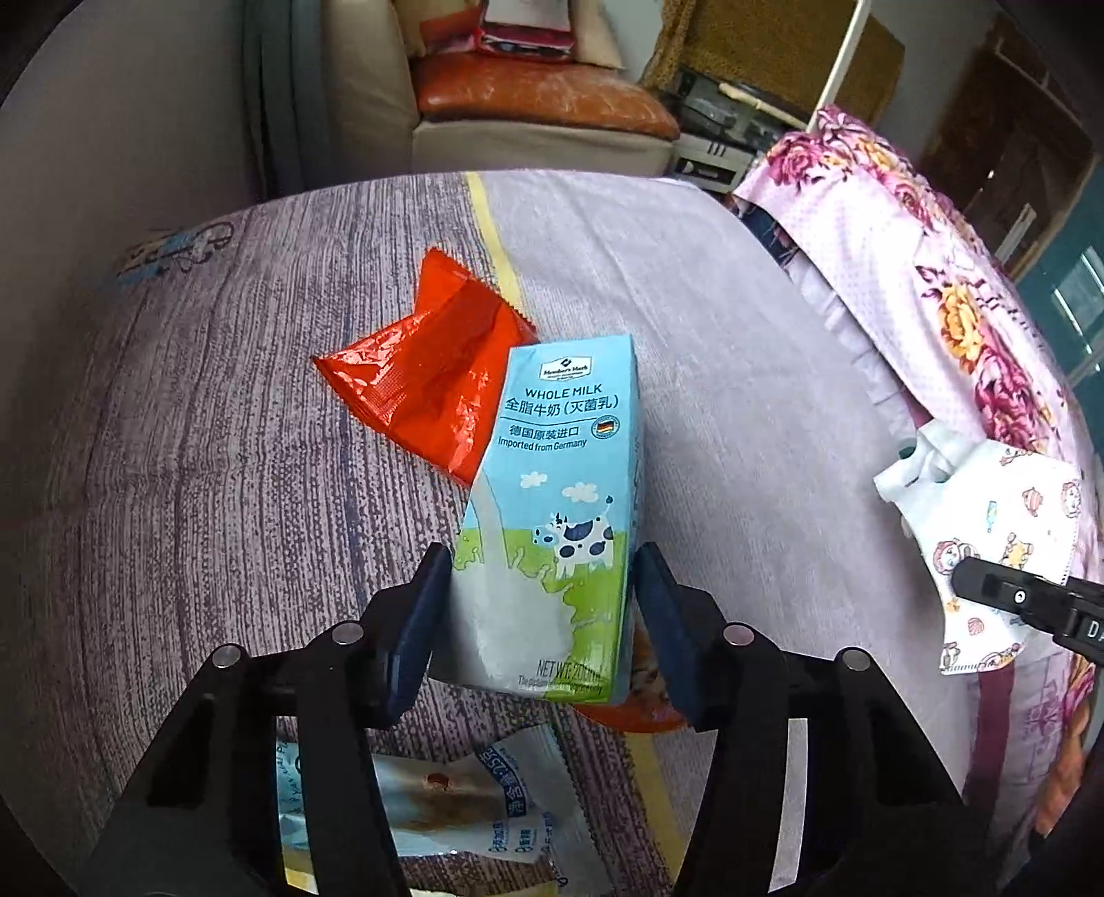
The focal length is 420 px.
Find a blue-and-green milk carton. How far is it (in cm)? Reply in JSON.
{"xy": [553, 511], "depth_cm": 11.2}
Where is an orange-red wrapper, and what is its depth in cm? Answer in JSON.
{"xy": [421, 373], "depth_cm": 15.0}
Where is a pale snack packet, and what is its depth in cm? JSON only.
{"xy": [442, 808], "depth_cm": 9.1}
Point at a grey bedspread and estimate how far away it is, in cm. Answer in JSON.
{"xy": [208, 484], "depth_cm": 14.2}
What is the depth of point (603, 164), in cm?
85.2
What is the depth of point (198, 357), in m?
0.169
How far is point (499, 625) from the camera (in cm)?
9.9
